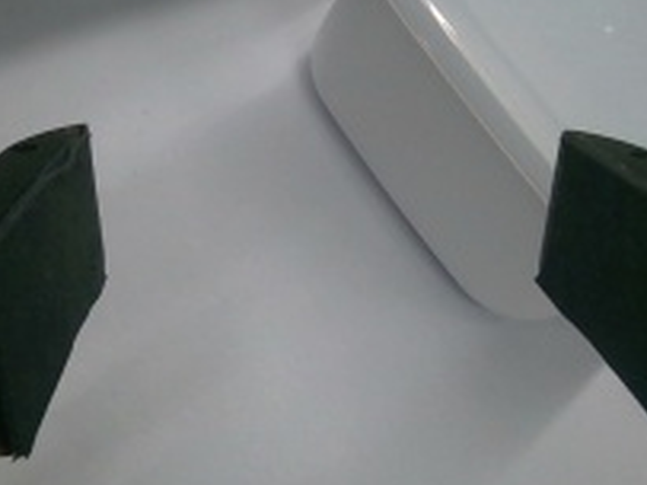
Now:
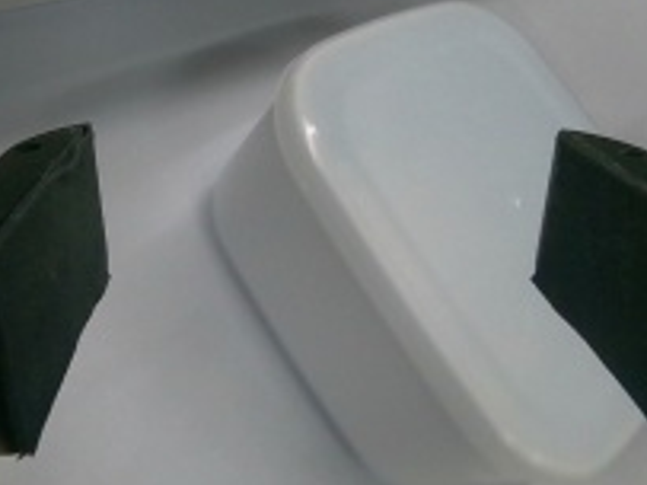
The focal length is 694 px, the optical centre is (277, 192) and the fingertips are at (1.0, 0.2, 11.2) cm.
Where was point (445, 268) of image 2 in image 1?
[543, 80]
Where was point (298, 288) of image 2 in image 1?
[397, 124]
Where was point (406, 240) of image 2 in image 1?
[502, 54]
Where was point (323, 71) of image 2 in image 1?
out of view
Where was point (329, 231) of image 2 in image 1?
[426, 51]
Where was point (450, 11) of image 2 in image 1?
out of view
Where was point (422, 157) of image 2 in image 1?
out of view
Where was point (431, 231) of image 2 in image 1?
[527, 47]
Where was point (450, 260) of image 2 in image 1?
[548, 74]
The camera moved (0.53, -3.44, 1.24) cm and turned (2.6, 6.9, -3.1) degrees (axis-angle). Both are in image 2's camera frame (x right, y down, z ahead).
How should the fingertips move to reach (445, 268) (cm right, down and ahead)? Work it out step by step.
Match in image 1: (543, 80)
Lens distortion: small
Without the rotation = (543, 80) rotated by (-2.6, -6.9, 3.1) degrees = (454, 127)
Disparity in y = 127 - 268 = -141 px
Pixels from centre = 127 - 192 = -65 px
Depth = (focal length · move down - pixels from centre · move ahead) / disparity = (694 · (-3.44) - (-65) · 1.24) / (-141) = (-2387.36 - (-80.6)) / (-141) = -2306.76 / (-141) = 16.4 cm
Right of the camera = (x - centre x) · depth / focal length = (445 - 277) · 16.4 / 694 = 4.0 cm
Down from the camera = (y - centre y) · depth / focal length = (268 - 192) · 16.4 / 694 = 1.8 cm
From the fingertips = (right, down, depth) - fingertips = (4.0, 1.8, 16.4) - (1.0, 0.2, 11.2) = (3.0, 1.6, 5.2) cm
Would closing now pinch that exact spot? no
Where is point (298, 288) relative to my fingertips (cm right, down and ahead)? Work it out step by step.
Match in image 1: (397, 124)
Lens distortion: small
Without the rotation = (397, 124) rotated by (-2.6, -6.9, 3.1) degrees = (315, 161)
Disparity in y = 161 - 288 = -127 px
Pixels from centre = 161 - 192 = -31 px
Depth = (focal length · move down - pixels from centre · move ahead) / disparity = (694 · (-3.44) - (-31) · 1.24) / (-127) = (-2387.36 - (-38.44)) / (-127) = -2348.92 / (-127) = 18.5 cm
Right of the camera = (x - centre x) · depth / focal length = (298 - 277) · 18.5 / 694 = 0.6 cm
Down from the camera = (y - centre y) · depth / focal length = (288 - 192) · 18.5 / 694 = 2.6 cm
From the fingertips = (right, down, depth) - fingertips = (0.6, 2.6, 18.5) - (1.0, 0.2, 11.2) = (-0.4, 2.4, 7.3) cm
Would closing now pinch that exact spot? no
